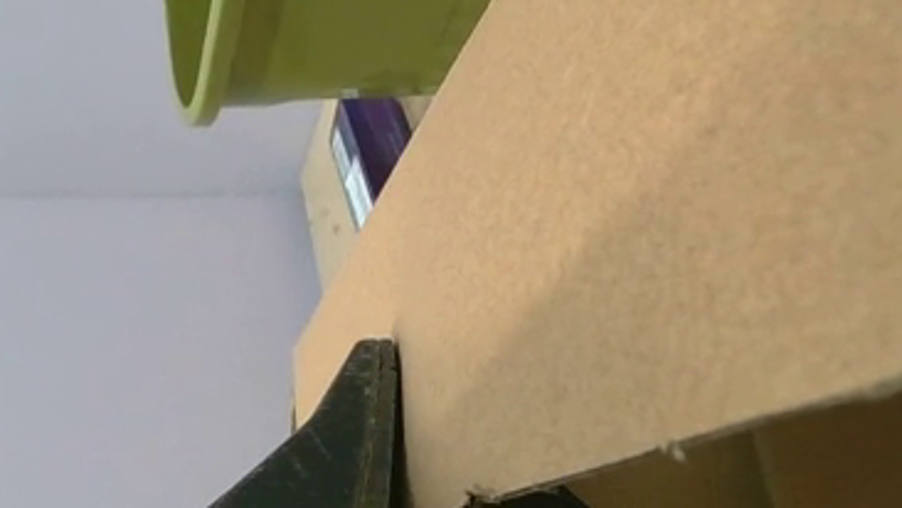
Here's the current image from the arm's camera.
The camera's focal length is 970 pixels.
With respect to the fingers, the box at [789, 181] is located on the right.
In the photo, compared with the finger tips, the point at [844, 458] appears lower.
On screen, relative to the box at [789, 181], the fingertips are lower.
